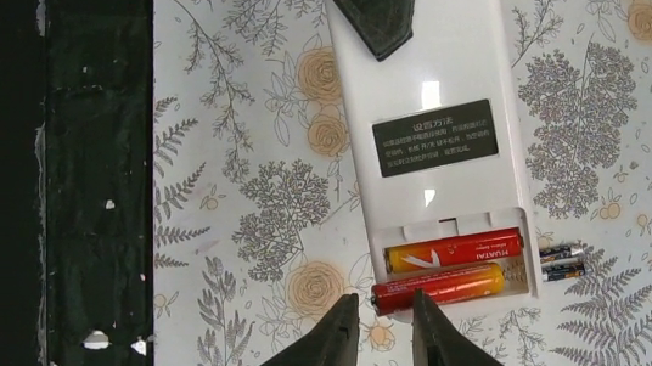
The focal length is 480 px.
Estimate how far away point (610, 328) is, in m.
0.351
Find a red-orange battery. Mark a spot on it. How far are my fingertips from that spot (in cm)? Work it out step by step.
Where the fingertips would meet: pixel (385, 304), depth ≈ 14.9 cm
Red-orange battery: pixel (482, 280), depth ≈ 15.2 cm
Ahead = object depth - fingertip depth = 15.2 - 14.9 = 0.3 cm
Right of the fingertips ≈ 3.1 cm
Down from the fingertips ≈ -0.7 cm
Distance = √(ahead² + right² + down²) = √(0.3² + 3.1² + (-0.7)²) = 3.2 cm
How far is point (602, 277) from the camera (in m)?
0.350
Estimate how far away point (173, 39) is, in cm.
31.4
